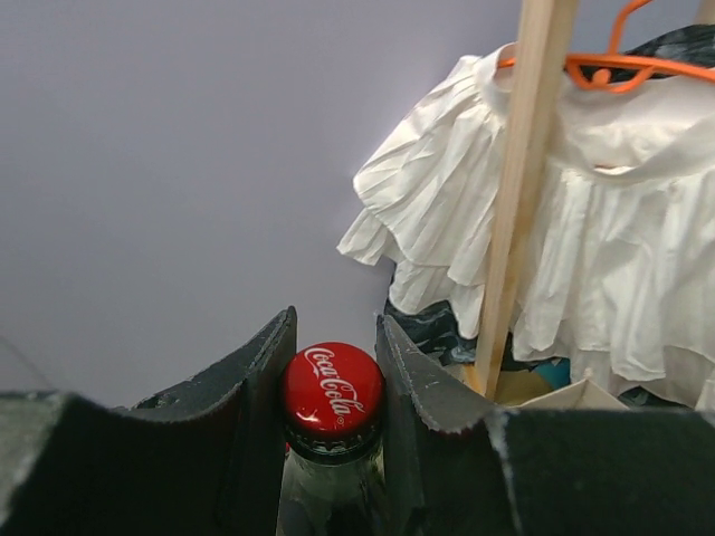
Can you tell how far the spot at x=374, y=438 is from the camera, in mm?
109 millimetres from the camera.
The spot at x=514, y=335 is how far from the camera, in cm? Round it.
53 centimetres.
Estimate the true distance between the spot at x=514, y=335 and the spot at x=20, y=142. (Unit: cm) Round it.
Roughly 59 centimetres in a straight line.
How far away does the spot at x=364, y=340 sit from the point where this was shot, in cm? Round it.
Approximately 72 centimetres.
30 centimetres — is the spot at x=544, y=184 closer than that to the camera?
Nope
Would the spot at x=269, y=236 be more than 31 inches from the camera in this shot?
Nope
